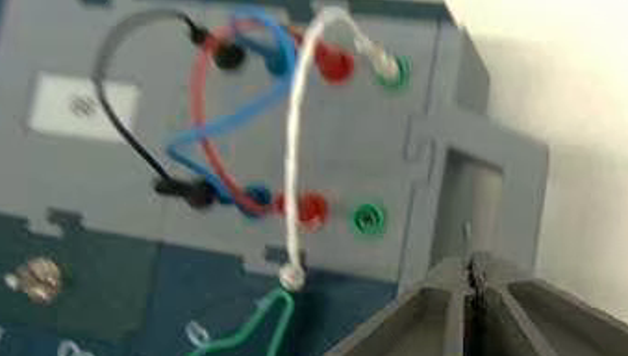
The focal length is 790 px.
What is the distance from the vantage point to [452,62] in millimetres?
295

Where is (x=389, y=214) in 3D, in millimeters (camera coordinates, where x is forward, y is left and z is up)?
(295, -29, -13)

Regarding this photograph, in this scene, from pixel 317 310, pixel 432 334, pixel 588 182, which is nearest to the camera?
pixel 432 334

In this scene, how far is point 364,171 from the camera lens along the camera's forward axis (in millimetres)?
302

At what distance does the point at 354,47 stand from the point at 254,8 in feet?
0.167

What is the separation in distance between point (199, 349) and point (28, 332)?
0.296 ft

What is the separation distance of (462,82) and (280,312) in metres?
0.110

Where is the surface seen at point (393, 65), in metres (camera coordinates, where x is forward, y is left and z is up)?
(0.294, -0.031, 0.042)

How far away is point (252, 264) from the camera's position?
312 mm

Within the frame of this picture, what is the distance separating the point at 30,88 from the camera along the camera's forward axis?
0.360 meters

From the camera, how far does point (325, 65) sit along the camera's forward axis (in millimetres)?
307

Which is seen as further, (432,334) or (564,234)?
(564,234)

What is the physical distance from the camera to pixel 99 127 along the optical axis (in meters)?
0.345

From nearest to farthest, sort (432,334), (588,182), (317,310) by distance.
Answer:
1. (432,334)
2. (317,310)
3. (588,182)

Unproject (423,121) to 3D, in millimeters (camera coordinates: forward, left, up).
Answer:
(296, -42, 22)

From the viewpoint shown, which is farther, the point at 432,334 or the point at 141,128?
the point at 141,128

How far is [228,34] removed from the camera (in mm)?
329

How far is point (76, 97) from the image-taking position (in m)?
0.351

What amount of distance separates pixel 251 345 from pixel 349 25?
12.1 cm

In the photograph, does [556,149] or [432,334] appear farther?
[556,149]

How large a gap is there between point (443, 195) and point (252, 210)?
0.074 metres

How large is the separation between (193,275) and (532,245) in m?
0.133

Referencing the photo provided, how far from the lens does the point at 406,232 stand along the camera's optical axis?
292 mm
